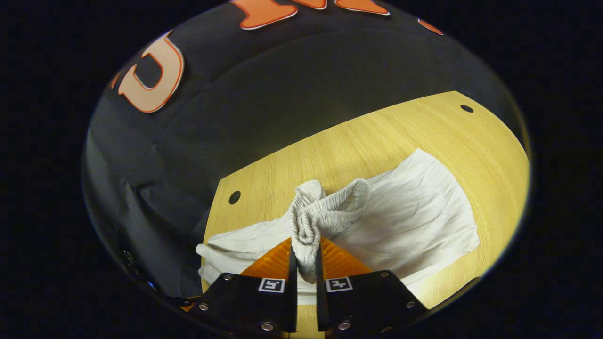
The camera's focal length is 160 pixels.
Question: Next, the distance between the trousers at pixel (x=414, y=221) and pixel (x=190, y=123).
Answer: 0.686 m.

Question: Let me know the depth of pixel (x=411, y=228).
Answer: 0.175 m.

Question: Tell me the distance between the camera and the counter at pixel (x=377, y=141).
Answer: 0.374 m.

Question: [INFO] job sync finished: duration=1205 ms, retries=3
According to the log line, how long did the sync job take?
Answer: 1205 ms

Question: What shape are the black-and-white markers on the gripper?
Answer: They are square.

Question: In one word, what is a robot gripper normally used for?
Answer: Grasping

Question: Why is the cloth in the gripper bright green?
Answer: The cloth isn't bright green; it is white or light grey.

